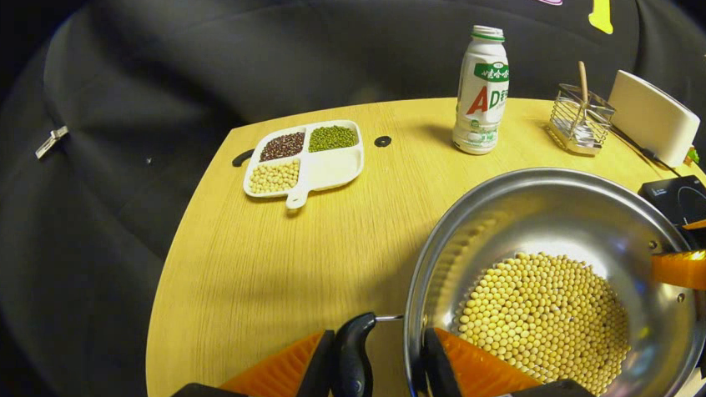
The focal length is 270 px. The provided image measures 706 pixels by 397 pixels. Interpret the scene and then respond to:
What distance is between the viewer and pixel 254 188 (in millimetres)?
313

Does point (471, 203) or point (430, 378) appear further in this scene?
point (471, 203)

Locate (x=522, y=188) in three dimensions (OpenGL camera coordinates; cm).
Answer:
(13.6, 1.2, -18.4)

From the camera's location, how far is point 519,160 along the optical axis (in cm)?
32.1

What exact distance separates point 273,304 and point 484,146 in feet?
1.077

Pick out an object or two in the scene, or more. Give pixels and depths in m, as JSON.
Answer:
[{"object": "pot", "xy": [550, 248], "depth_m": 0.204}, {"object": "table", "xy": [241, 281], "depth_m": 0.231}, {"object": "black handle", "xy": [354, 373], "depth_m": 0.102}]

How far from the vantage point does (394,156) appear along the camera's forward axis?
13.95 inches

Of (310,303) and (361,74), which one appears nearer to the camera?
(310,303)

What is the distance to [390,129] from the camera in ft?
1.346

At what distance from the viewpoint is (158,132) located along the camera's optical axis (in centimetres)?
46.1

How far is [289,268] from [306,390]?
0.542 feet

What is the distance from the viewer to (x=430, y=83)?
0.544 meters

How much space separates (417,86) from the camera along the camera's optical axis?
21.55 inches

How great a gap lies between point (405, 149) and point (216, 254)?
0.285 m

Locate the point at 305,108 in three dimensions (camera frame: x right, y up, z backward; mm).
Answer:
(-103, 217, -527)

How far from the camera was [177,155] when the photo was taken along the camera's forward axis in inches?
20.33

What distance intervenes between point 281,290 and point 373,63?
50.9cm

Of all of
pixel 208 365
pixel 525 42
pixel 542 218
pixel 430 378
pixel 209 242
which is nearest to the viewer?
pixel 430 378
